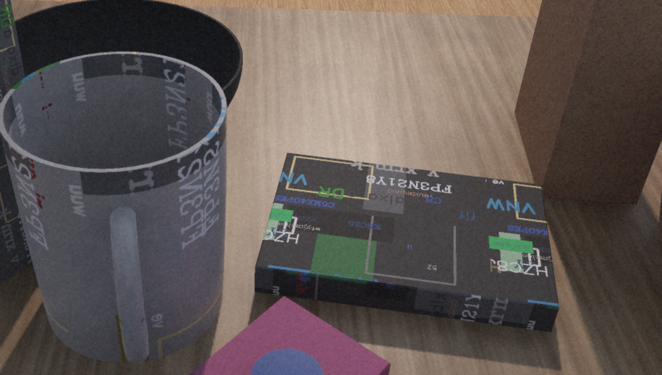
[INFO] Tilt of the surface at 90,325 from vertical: 2 deg
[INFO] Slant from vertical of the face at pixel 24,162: 0 deg
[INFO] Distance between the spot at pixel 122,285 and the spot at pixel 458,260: 18.8 centimeters
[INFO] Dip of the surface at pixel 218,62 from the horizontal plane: 57 deg
